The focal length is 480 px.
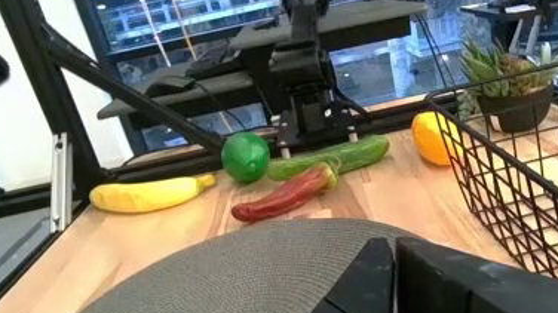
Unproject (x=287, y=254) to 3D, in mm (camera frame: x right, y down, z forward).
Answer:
(10, 95, 464)

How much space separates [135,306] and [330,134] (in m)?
0.401

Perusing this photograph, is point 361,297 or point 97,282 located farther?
point 97,282

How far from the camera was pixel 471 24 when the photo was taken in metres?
3.440

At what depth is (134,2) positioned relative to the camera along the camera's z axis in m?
3.690

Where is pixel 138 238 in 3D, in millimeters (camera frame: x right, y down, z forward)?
(-166, 99, 605)

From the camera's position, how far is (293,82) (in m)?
0.727

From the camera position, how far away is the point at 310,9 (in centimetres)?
69.2

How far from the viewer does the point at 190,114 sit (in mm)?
1133

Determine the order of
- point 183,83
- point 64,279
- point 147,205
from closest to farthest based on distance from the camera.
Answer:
1. point 64,279
2. point 147,205
3. point 183,83

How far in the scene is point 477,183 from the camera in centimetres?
43.8

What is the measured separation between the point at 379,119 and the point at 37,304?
525 millimetres

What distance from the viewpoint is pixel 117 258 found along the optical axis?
56.2 cm

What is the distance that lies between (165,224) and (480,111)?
17.28 inches

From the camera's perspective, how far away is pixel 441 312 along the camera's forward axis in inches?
2.73

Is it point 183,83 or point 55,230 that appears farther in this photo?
point 183,83

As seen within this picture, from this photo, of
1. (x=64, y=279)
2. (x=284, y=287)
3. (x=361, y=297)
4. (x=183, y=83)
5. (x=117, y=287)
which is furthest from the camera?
(x=183, y=83)

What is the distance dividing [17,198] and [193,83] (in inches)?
17.53

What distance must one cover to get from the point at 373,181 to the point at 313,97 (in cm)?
21.1

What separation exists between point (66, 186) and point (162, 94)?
0.443 meters

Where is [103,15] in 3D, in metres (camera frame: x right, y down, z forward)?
(-1.262, -1.028, 3.752)

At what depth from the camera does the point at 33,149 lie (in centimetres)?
342.2

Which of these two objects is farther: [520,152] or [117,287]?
[520,152]
